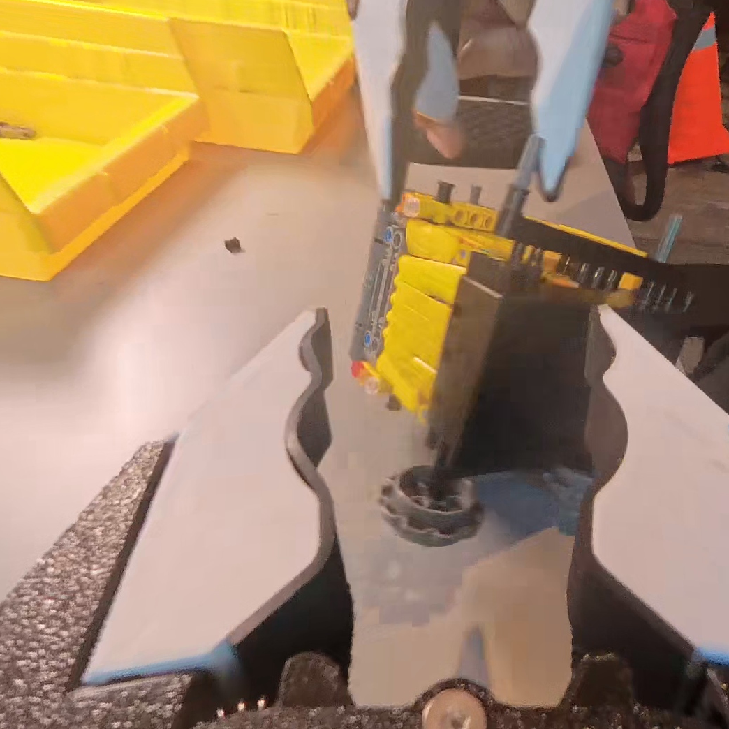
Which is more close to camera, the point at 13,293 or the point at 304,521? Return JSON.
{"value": "point at 304,521"}
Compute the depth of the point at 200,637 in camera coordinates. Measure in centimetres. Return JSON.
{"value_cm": 6.8}
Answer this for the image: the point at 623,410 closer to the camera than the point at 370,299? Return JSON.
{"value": true}
